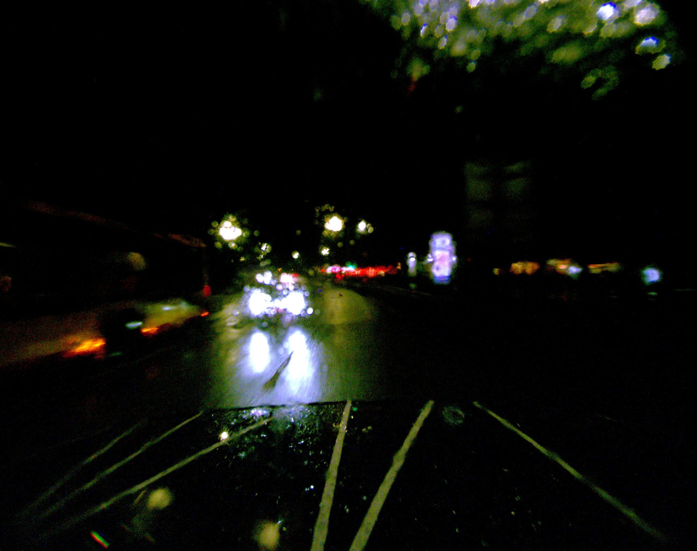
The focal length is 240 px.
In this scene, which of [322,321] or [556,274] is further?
[556,274]

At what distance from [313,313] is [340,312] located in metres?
1.33

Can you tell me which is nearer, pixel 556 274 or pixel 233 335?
pixel 233 335

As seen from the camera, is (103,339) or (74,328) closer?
(74,328)

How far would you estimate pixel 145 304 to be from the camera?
19.0ft

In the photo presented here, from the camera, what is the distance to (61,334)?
4086 mm

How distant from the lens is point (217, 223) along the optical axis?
4543 cm

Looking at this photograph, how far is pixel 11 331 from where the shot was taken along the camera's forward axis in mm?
3472

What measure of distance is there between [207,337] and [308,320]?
359 centimetres

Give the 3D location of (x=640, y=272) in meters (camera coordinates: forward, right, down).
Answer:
(23.03, 27.35, -0.51)

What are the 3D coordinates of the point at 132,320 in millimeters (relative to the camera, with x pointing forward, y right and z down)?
(5533, -4923, 941)

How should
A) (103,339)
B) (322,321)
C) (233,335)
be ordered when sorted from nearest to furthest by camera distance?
1. (103,339)
2. (233,335)
3. (322,321)

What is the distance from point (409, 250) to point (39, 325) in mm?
41442

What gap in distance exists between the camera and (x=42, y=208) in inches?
159

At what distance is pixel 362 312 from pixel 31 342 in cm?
917

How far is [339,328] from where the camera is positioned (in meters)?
8.31

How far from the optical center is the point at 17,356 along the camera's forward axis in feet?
11.6

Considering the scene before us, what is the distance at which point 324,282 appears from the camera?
50.1m

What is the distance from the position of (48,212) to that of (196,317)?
14.1ft

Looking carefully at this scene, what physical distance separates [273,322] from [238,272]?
69315mm

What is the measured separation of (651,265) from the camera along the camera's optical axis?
73.3 feet

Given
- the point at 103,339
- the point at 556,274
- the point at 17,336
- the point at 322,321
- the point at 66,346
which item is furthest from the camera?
the point at 556,274

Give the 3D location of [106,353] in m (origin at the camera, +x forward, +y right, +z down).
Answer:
(4.90, -4.88, 1.50)
